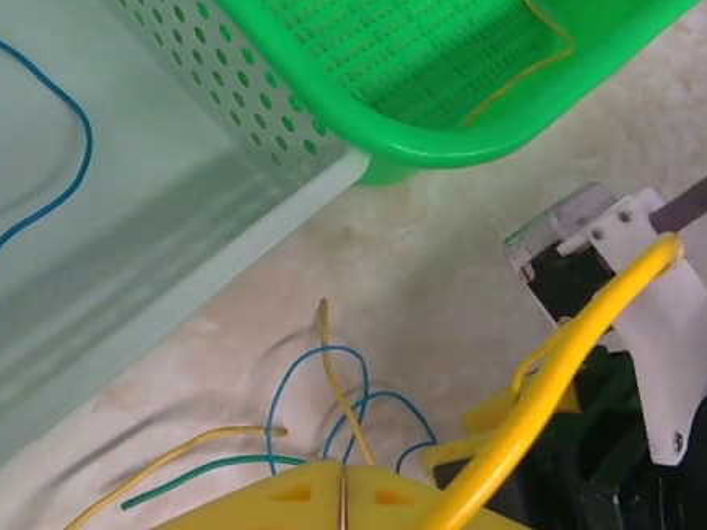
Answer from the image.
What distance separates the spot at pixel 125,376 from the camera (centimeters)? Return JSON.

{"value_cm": 27.8}

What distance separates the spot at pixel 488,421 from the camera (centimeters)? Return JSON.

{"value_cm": 26.8}

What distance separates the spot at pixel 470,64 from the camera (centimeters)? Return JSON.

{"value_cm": 38.2}

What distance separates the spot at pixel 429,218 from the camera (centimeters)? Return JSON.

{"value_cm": 34.3}

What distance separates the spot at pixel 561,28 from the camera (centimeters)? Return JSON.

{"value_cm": 39.8}

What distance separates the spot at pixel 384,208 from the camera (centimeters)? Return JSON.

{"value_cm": 33.8}

